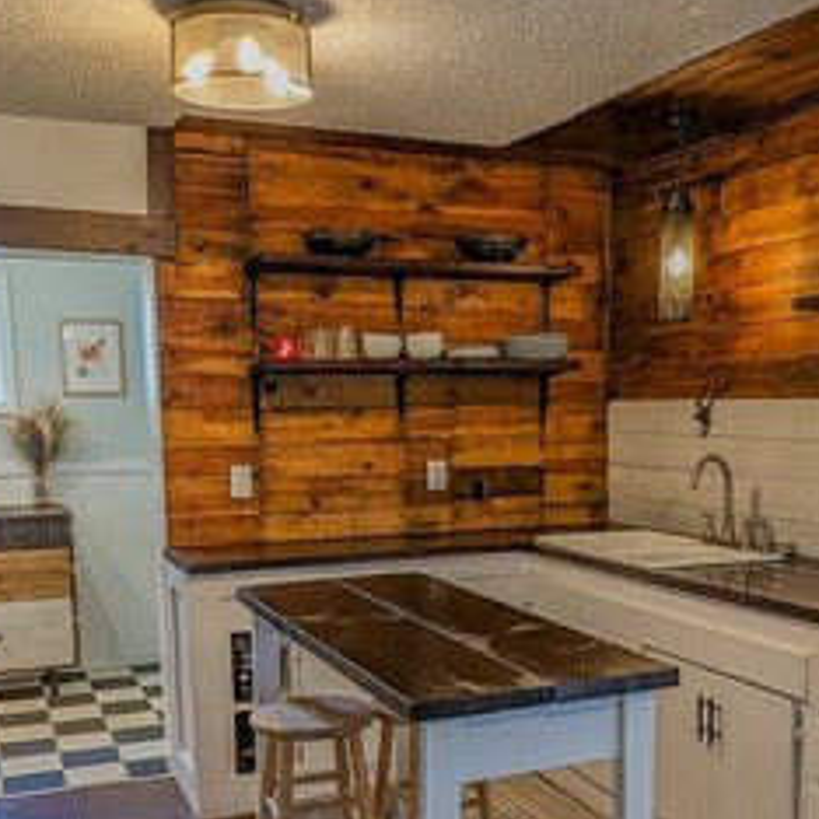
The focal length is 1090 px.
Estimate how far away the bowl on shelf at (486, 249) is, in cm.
405.9
